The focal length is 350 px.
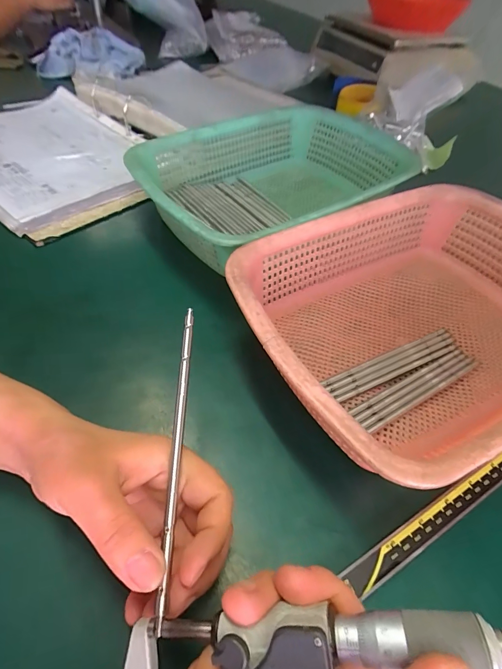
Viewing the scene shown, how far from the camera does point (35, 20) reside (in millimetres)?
712

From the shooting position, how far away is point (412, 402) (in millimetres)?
280

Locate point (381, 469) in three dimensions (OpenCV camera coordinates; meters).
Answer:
(0.068, 0.070, 0.182)

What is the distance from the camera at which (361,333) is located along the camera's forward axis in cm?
33.5

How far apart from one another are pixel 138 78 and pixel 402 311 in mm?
638

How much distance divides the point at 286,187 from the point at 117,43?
50.7 centimetres

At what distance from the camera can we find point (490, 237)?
35.3 centimetres

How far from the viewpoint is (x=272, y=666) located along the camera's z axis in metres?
0.12

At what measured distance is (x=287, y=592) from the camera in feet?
0.44

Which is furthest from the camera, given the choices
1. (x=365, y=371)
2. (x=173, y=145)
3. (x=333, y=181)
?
(x=333, y=181)

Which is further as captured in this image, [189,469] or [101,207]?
[101,207]

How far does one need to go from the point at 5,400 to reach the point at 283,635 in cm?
18.6

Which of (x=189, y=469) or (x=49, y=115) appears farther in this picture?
(x=49, y=115)

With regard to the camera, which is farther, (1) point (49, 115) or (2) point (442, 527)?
(1) point (49, 115)

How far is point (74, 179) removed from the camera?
43.3cm

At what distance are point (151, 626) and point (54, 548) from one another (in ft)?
0.33

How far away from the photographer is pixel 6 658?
179 mm

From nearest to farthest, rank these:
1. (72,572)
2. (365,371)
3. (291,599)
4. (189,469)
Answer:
1. (291,599)
2. (189,469)
3. (72,572)
4. (365,371)

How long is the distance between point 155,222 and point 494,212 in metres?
0.36

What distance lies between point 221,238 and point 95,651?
0.920 ft

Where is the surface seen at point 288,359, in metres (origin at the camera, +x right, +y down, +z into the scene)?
(0.024, 0.016, 0.222)

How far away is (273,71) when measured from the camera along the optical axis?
786 millimetres

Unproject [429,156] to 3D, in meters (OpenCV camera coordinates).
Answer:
(0.282, -0.282, 0.553)
